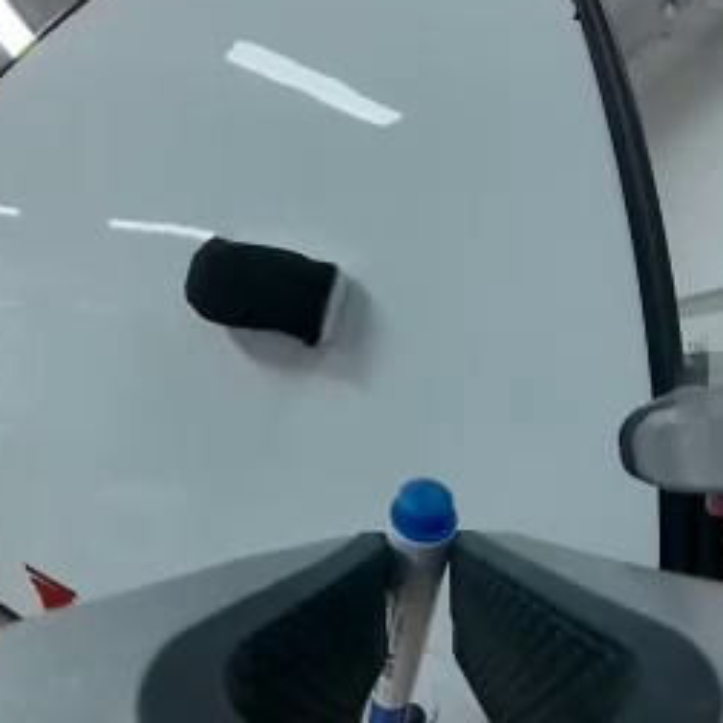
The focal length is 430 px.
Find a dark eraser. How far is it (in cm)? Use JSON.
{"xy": [260, 286], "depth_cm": 27.3}
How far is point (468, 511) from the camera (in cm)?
25.9
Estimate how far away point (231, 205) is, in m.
0.333
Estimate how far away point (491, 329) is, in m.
0.265
